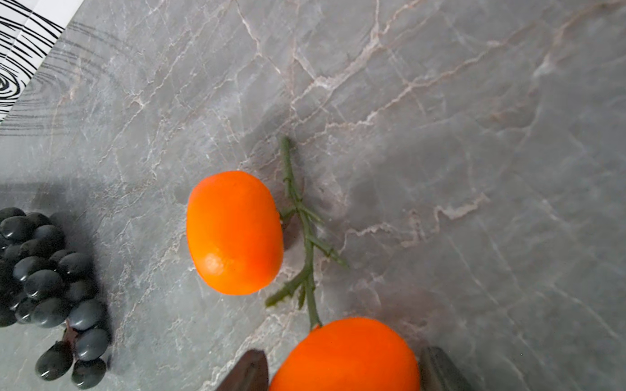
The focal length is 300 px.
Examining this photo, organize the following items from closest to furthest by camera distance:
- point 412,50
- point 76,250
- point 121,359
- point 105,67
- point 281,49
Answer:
point 412,50 < point 281,49 < point 121,359 < point 105,67 < point 76,250

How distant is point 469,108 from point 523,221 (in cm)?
3.5

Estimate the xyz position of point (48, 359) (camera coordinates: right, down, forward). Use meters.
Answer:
(-0.168, 0.098, 0.213)

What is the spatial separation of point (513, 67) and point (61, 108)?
0.350 metres

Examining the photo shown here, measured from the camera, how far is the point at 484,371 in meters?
0.085

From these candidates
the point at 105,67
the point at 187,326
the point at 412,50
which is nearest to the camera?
the point at 412,50

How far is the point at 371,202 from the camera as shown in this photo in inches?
4.24

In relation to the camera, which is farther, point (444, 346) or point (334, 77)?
point (334, 77)

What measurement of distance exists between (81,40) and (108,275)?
0.597ft

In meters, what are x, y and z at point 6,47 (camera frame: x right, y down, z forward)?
(-0.335, -0.153, 0.366)

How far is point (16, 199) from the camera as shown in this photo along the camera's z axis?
1.194 feet

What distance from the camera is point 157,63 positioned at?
7.71 inches

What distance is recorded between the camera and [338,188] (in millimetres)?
116

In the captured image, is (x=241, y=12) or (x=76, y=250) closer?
(x=241, y=12)

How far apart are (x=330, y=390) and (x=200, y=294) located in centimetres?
11.4

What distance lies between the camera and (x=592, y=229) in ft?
0.231

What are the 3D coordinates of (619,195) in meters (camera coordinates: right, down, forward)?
(0.076, 0.000, 0.067)

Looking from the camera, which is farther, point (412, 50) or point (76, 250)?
point (76, 250)

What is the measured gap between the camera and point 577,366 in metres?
0.072

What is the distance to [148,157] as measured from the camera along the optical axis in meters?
0.200

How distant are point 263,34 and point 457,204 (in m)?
0.111

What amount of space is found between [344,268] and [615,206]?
0.082 metres

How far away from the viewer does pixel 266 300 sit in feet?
0.446
